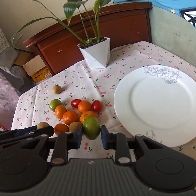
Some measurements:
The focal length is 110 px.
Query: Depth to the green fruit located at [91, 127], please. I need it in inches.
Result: ~5.3 in
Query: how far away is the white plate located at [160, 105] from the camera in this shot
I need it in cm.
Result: ~19.6 cm
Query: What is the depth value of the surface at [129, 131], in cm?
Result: ~17.2 cm
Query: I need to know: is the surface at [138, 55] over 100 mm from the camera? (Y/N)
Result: Y
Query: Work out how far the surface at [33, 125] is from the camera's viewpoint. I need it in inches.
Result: ~10.2 in
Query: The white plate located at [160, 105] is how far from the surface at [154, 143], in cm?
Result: ~14.8 cm
